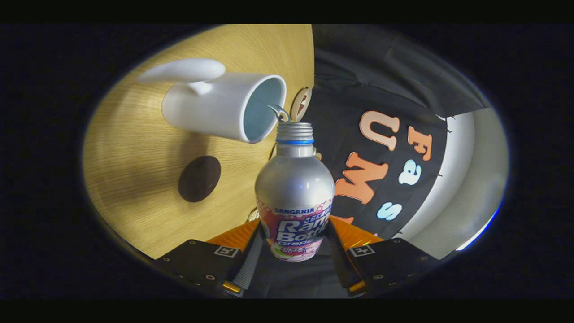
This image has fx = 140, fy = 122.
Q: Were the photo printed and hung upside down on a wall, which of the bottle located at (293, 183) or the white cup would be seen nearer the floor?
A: the white cup
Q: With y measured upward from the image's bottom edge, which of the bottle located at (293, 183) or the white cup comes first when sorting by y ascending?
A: the bottle
